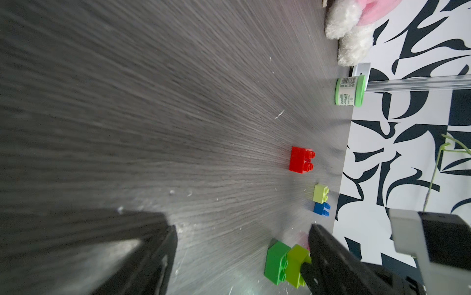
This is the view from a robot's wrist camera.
### open gripper how much for the lego at (301, 166), in cm?
2.9 cm.

### Camera distance of the lego at (301, 166), in cm?
21.9 cm.

